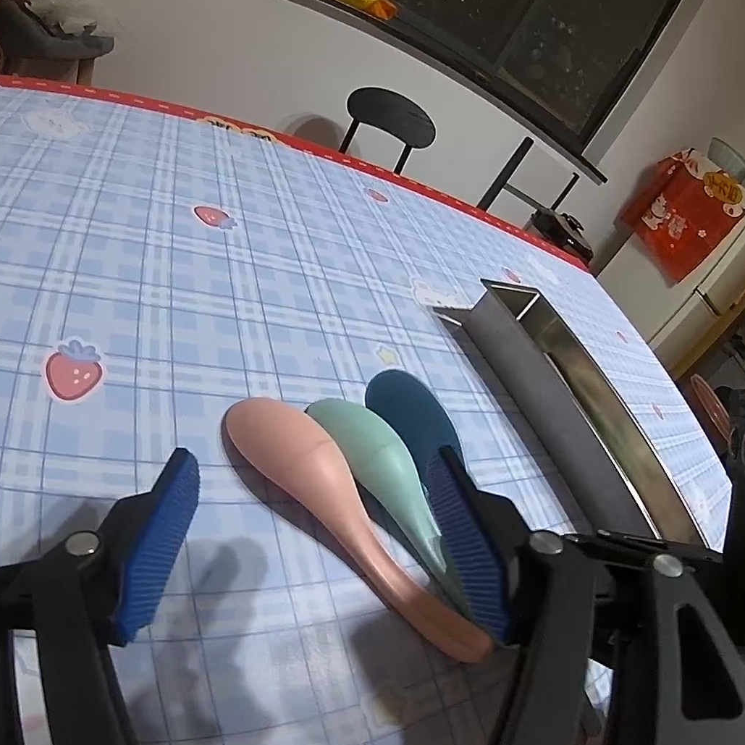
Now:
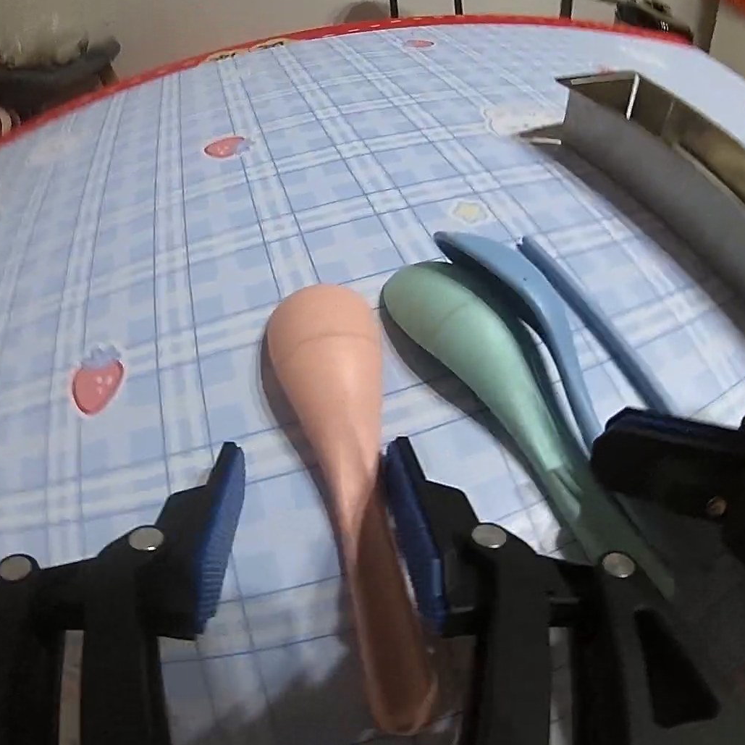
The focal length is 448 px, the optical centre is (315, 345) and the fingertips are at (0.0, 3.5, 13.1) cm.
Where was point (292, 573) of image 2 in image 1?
[238, 578]
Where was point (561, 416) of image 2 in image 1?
[435, 528]
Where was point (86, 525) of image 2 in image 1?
[45, 499]
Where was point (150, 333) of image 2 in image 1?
[131, 351]
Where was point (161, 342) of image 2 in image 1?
[140, 363]
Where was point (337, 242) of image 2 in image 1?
[292, 341]
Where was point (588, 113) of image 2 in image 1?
[495, 313]
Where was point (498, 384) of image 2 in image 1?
[405, 502]
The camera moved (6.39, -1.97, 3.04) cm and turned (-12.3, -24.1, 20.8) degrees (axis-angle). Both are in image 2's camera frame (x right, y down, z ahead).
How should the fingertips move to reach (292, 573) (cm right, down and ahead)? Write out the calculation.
In image 1: (238, 578)
Lens distortion: noticeable, but triangulation still works here
Without the rotation = (238, 578) rotated by (12.3, 24.1, -20.8) degrees = (494, 453)
Disparity in x = 494 − 292 = 202 px
Pixels from centre = 494 − 315 = 179 px
Depth = (focal length × move right − pixels from centre × move ahead) ÷ disparity = (448 × 6.39 − 179 × 3.04) ÷ 202 = (2862.72 − 544.16) ÷ 202 = 2318.56 ÷ 202 = 11.5 cm
Right of the camera ≈ -0.6 cm
Down from the camera ≈ 6.5 cm
From the fingertips = (right, down, depth) − fingertips = (-0.6, 6.5, 11.5) − (0.0, 3.5, 13.1) = (-0.6, 3.0, -1.6) cm
Would the fingertips close on that exact spot? no
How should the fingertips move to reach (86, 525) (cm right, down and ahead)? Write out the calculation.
In image 1: (45, 499)
Lens distortion: noticeable, but triangulation still works here
Without the rotation = (45, 499) rotated by (12.3, 24.1, -20.8) degrees = (307, 426)
Disparity in x = 307 − 86 = 221 px
Pixels from centre = 307 − 315 = -8 px
Depth = (focal length × move right − pixels from centre × move ahead) ÷ disparity = (448 × 6.39 − (-8) × 3.04) ÷ 221 = (2862.72 − (-24.32)) ÷ 221 = 2887.04 ÷ 221 = 13.1 cm
Right of the camera ≈ -7.9 cm
Down from the camera ≈ 6.2 cm
From the fingertips = (right, down, depth) − fingertips = (-7.9, 6.2, 13.1) − (0.0, 3.5, 13.1) = (-7.9, 2.7, 0.0) cm
Would the fingertips close on that exact spot? no
